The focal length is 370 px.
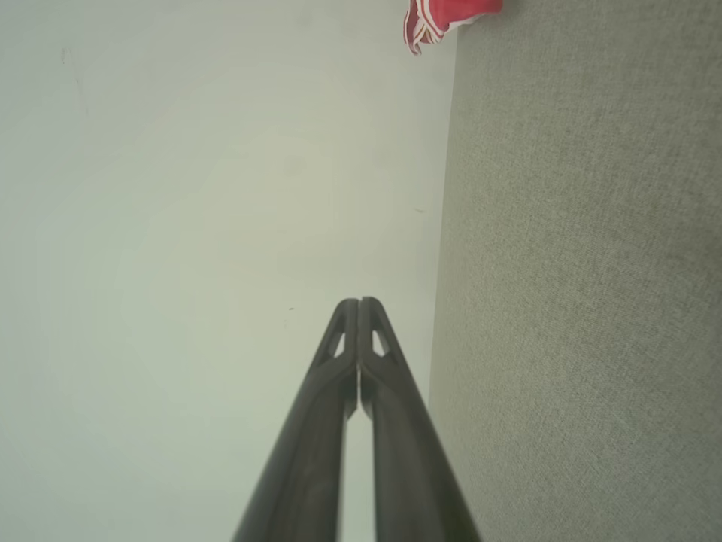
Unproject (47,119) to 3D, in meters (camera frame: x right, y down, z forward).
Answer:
(-0.412, -0.199, 0.500)

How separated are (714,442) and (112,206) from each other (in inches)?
25.77

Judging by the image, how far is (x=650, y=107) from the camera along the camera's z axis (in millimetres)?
153

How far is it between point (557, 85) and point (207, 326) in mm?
566

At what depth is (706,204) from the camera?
12.9 centimetres

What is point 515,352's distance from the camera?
261 millimetres

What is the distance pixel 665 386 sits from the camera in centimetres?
14.3

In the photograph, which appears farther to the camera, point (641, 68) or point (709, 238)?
point (641, 68)

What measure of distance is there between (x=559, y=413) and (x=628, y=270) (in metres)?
0.10

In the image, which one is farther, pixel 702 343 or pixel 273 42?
pixel 273 42

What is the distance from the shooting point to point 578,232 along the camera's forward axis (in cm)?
19.7

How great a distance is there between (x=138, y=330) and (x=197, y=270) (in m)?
0.14

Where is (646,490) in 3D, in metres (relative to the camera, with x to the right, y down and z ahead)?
(0.128, 0.098, 0.149)

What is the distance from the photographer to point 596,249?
183 mm

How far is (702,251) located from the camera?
5.11 inches

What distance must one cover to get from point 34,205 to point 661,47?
0.69 metres

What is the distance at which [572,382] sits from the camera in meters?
0.20

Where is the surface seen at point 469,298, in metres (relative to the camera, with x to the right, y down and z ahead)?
(0.105, 0.026, 0.351)

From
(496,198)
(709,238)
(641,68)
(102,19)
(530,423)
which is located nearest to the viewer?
(709,238)

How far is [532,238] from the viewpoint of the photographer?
24.4 cm

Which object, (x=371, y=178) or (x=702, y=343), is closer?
(x=702, y=343)

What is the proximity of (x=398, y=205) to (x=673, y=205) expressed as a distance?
46.4cm

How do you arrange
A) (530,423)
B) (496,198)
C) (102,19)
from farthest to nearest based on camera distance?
(102,19) → (496,198) → (530,423)
